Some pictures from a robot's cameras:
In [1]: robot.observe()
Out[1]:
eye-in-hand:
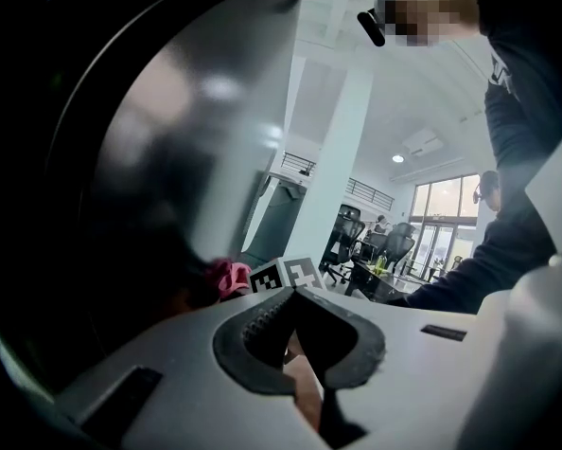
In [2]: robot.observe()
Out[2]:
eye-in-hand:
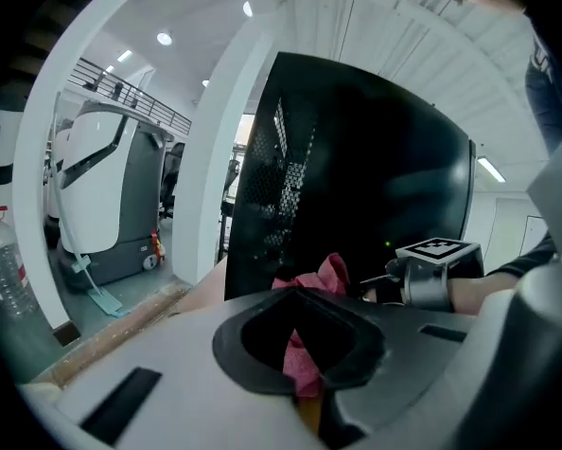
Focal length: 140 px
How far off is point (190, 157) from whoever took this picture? The depth is 2.6 feet.
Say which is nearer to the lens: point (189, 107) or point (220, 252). Point (220, 252), it seems.
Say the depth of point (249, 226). Roughly 0.6 feet.
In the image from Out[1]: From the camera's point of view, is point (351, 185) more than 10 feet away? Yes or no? yes
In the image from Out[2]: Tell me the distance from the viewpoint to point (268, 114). Maybe 0.5 feet.
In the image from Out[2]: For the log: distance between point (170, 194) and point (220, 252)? Estimated: 3.5 feet.
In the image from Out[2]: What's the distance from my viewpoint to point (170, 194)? Roughly 5.4 feet from the viewpoint.
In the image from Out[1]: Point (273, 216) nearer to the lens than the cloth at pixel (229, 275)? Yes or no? no
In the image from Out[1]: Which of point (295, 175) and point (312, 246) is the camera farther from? Farther: point (295, 175)
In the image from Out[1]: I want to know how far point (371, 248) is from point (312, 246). Somewhere around 7.0 feet.
